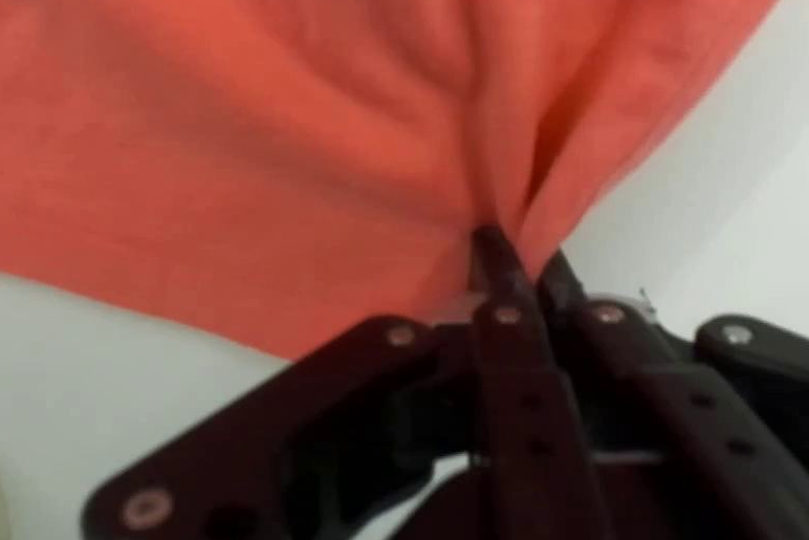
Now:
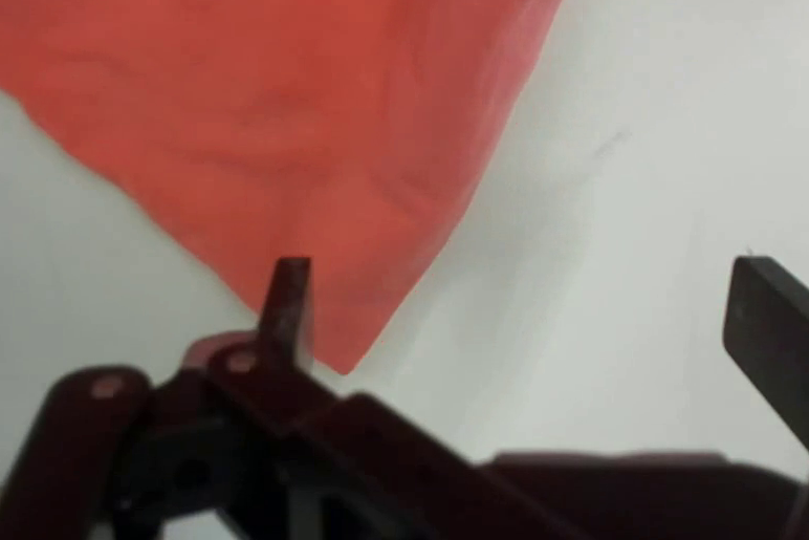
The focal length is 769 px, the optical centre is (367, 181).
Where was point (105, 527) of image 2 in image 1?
on the gripper
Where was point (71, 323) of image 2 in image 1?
out of view
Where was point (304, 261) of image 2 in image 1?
on the gripper
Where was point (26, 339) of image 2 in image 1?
out of view
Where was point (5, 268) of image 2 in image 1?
out of view
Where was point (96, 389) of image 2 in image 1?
on the gripper
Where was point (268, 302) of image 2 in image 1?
on the gripper
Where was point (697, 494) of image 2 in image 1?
on the gripper
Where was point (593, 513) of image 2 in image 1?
on the gripper
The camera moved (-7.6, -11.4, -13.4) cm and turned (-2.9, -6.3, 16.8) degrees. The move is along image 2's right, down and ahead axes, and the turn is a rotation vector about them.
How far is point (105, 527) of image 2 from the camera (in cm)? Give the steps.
Same point in image 1: it moves with the camera, so can't triangulate
Estimated depth ≈ 8.4 cm
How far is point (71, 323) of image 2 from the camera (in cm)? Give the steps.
Same point in image 1: out of view, so can't triangulate
Estimated depth ≈ 27.6 cm
